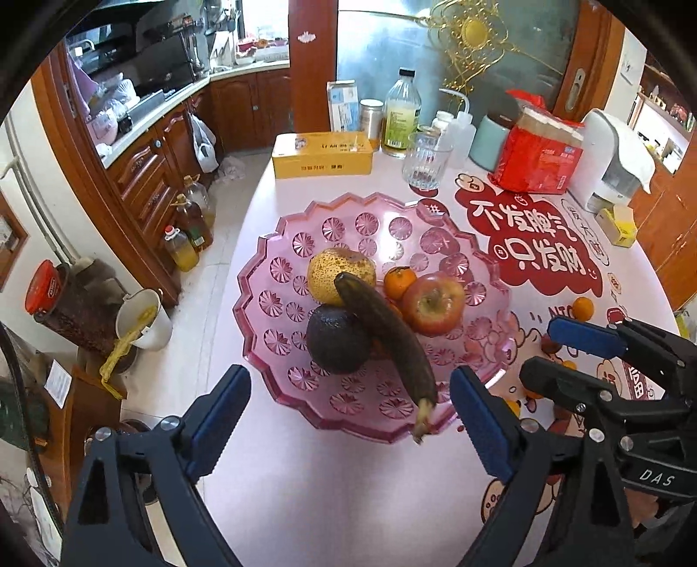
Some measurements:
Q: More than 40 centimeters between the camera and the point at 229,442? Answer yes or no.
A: No.
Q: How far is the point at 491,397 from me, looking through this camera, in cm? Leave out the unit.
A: 8.4
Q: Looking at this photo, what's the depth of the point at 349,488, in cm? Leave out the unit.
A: 20.8
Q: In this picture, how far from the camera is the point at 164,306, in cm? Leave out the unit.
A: 108.8
